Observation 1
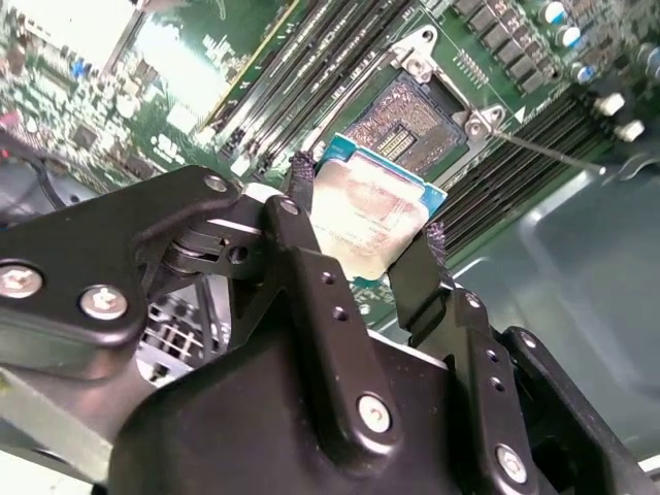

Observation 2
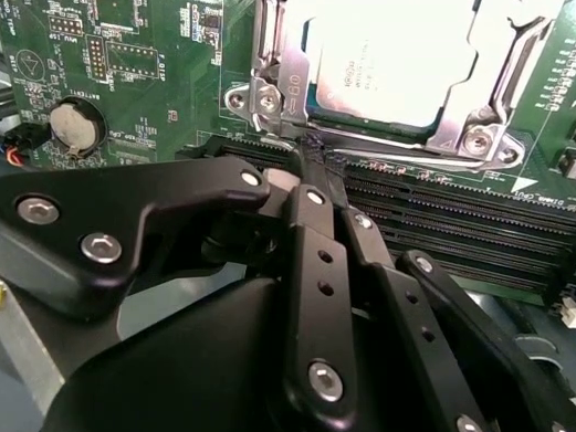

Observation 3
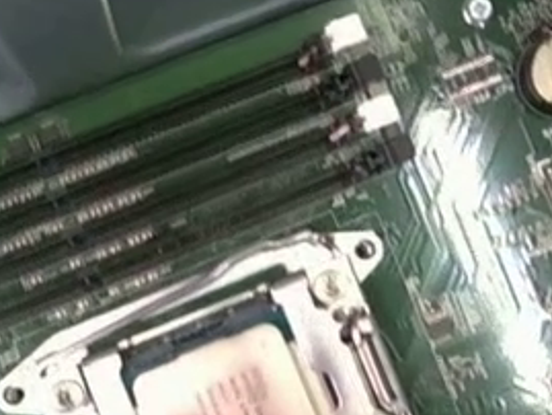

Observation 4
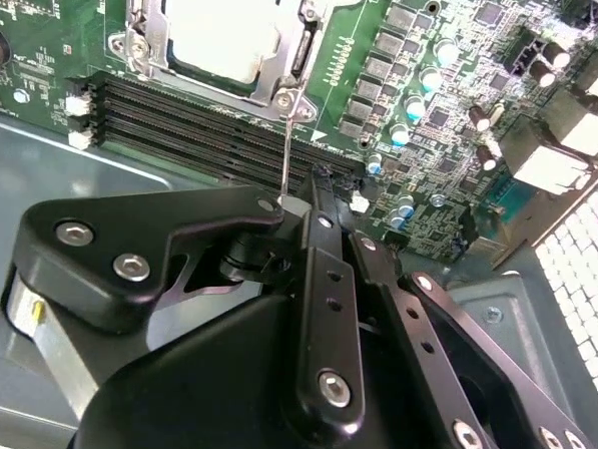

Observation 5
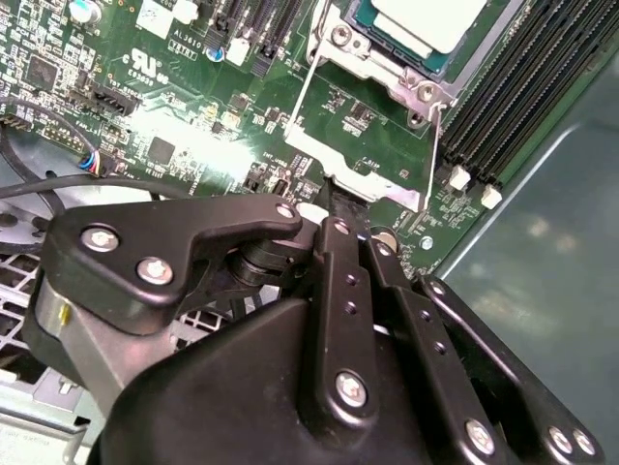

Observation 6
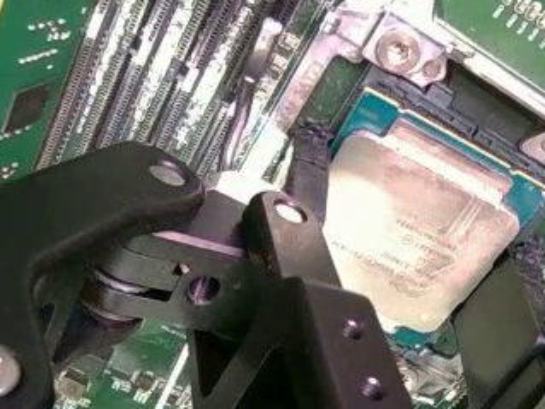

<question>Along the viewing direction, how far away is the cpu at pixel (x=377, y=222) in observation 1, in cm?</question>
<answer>15</answer>
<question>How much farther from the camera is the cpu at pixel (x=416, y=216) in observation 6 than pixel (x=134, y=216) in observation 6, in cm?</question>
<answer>5</answer>
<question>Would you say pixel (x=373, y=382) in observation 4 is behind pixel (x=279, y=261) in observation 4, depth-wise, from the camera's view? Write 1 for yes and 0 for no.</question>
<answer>0</answer>
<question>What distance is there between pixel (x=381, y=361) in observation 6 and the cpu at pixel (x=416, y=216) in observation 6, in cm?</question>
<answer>7</answer>
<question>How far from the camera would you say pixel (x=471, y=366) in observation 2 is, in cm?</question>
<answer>10</answer>
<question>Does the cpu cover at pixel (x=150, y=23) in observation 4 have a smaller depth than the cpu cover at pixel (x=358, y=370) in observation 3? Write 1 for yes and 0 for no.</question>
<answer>1</answer>
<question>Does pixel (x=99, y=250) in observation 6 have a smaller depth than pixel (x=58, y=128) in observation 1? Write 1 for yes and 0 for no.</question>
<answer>1</answer>
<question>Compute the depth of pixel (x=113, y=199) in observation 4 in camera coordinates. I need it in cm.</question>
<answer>8</answer>
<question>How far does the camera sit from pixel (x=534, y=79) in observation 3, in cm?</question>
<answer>21</answer>
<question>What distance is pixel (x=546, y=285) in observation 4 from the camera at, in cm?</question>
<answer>17</answer>
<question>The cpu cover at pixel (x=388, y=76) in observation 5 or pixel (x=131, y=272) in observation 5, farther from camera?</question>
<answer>cpu cover at pixel (x=388, y=76) in observation 5</answer>
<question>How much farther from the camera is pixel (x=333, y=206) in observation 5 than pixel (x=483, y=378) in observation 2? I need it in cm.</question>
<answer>5</answer>
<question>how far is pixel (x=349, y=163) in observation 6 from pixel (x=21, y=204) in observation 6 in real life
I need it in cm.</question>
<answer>7</answer>
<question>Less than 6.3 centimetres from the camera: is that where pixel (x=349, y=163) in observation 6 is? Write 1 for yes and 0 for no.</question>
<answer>0</answer>
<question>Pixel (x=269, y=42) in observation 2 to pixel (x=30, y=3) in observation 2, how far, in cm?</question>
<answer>9</answer>
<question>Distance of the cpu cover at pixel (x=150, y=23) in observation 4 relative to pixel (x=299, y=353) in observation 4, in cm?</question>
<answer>16</answer>
